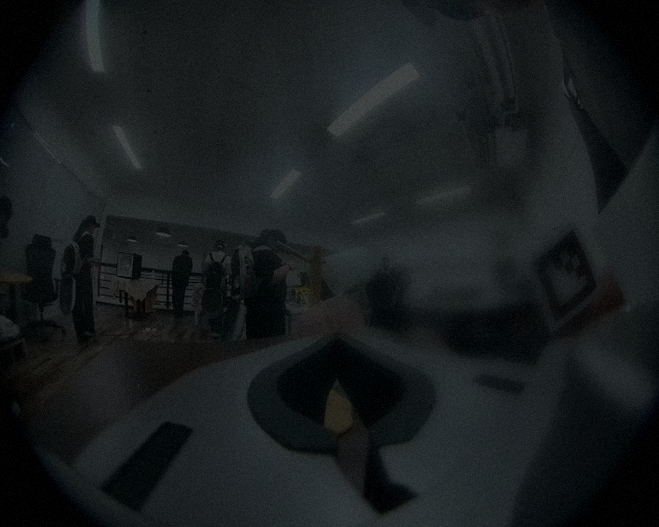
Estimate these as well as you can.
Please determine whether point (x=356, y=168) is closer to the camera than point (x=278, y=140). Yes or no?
no
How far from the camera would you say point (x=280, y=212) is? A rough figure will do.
4.6 meters
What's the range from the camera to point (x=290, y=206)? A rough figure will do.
4.9 meters
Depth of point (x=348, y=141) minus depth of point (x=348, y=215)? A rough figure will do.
-2.9 meters
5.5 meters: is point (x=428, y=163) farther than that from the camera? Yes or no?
no
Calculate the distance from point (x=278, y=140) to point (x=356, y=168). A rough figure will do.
1.8 meters
